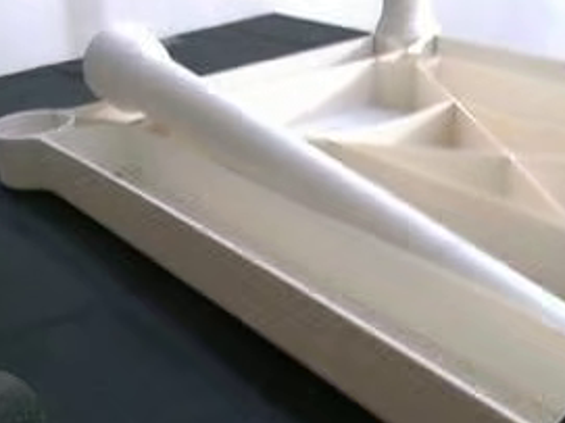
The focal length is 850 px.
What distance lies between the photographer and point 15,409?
91mm

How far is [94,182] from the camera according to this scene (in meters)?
0.450

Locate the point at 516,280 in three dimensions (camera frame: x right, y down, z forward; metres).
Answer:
(0.093, 0.028, 0.341)

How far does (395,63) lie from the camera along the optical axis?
0.687 metres

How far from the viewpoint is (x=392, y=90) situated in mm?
688

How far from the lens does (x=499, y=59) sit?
650 millimetres

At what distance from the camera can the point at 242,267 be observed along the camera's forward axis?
1.191ft

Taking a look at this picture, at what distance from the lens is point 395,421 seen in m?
0.310

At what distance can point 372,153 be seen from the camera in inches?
19.23

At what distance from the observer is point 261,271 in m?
0.354
